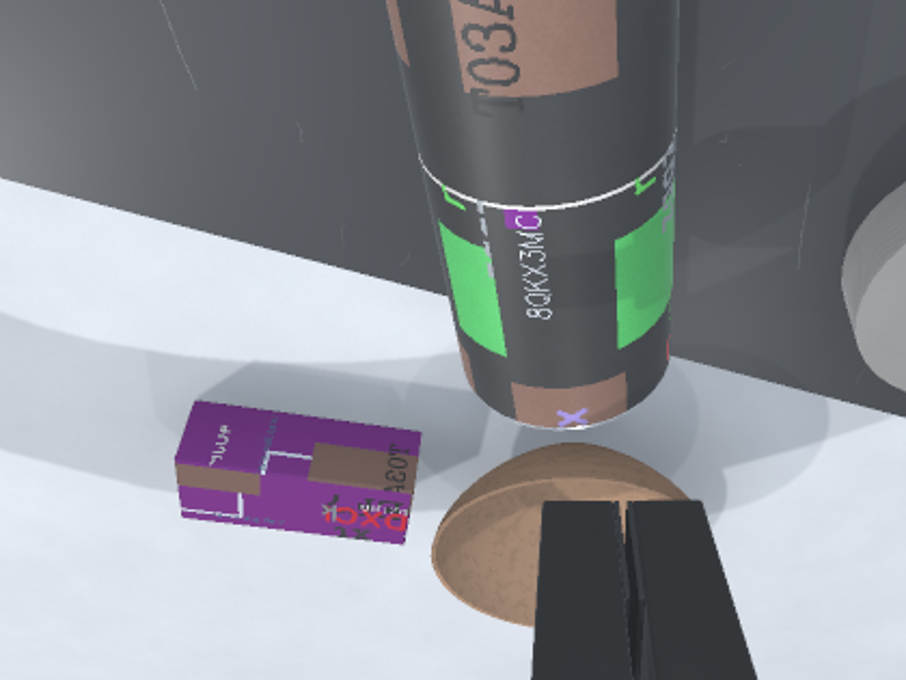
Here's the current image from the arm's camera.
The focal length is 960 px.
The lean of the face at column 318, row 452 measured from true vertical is 0°.
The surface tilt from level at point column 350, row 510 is 0°.
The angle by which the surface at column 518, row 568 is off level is 52°.
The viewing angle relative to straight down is 46°.
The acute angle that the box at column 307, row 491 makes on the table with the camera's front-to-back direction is 87°.
